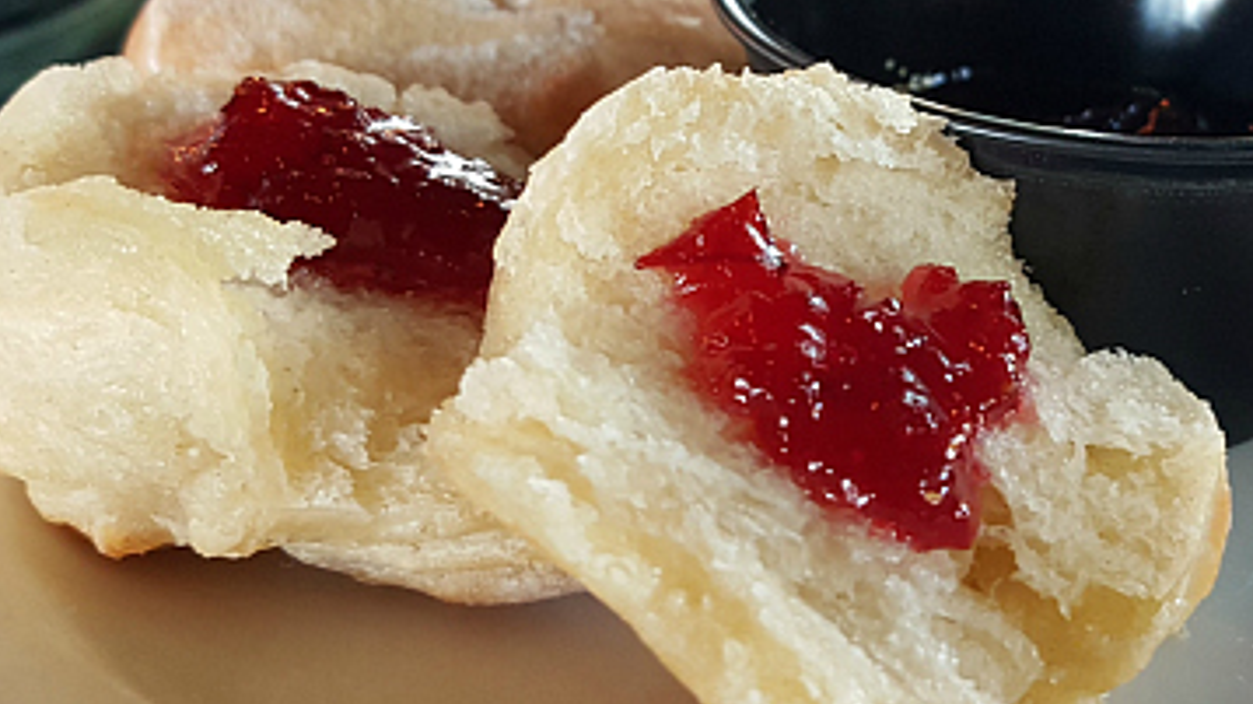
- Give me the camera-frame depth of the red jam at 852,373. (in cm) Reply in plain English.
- Depth: 16.4 cm.
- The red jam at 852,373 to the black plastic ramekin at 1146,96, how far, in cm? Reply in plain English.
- Just about 6.7 cm.
